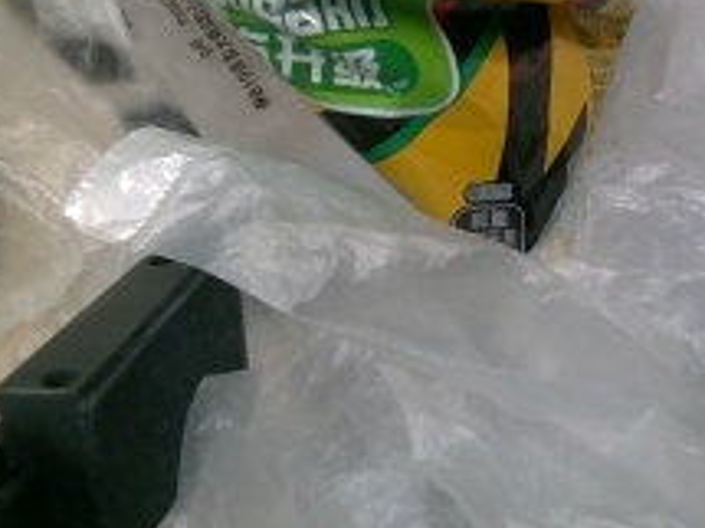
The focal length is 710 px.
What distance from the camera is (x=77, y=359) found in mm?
73

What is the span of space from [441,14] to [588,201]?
0.052 m

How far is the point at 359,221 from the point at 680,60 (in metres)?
0.089

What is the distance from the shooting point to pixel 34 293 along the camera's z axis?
13.9 cm

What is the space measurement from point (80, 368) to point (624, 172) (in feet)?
0.321

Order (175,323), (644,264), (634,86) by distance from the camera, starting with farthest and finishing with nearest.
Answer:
(634,86) → (644,264) → (175,323)

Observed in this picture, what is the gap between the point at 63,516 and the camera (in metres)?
0.071

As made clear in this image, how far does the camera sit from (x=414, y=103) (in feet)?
0.321

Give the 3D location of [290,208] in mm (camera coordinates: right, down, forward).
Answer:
(-7, -7, 90)

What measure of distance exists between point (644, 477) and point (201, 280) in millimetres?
62

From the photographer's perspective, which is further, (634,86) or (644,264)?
(634,86)

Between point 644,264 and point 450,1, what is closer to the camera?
point 450,1

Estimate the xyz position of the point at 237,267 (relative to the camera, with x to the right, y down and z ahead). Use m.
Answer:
(-0.013, 0.000, 0.089)

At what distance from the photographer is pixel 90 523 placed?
0.232 feet

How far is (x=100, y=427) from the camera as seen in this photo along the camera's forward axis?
0.069 meters

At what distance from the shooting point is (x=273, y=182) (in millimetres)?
90

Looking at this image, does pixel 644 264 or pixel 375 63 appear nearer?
pixel 375 63

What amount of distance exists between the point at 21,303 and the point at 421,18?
0.092 metres

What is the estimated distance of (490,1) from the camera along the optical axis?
87mm

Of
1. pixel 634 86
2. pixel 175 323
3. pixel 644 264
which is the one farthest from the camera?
pixel 634 86

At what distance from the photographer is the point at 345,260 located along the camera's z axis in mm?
91

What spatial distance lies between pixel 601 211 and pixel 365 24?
5.9cm

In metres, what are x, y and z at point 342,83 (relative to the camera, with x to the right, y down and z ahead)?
(-0.001, -0.024, 0.096)
